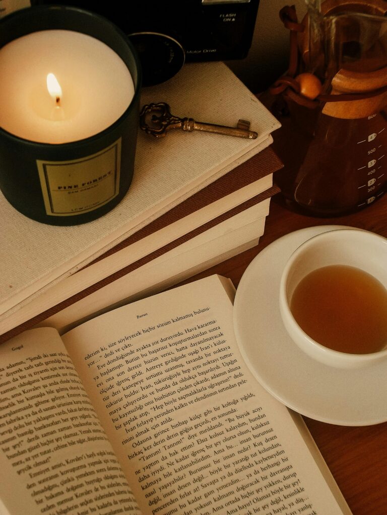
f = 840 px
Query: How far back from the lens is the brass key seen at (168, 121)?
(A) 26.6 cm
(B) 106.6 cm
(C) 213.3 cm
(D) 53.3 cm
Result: (D) 53.3 cm
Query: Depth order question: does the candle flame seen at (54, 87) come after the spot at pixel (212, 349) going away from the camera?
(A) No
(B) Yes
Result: (A) No
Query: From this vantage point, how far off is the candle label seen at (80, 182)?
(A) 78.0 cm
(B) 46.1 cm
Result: (B) 46.1 cm
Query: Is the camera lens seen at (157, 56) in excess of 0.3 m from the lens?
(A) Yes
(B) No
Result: (A) Yes
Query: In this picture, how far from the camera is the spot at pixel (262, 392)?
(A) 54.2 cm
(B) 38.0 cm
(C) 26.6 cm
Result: (A) 54.2 cm
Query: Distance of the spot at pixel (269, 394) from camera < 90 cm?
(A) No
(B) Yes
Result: (B) Yes
